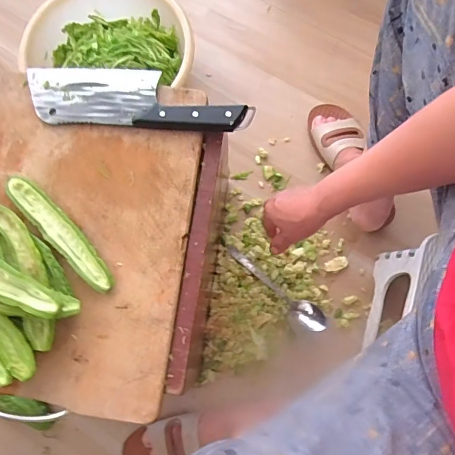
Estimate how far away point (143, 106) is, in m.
0.52
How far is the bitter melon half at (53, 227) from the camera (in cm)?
48.3
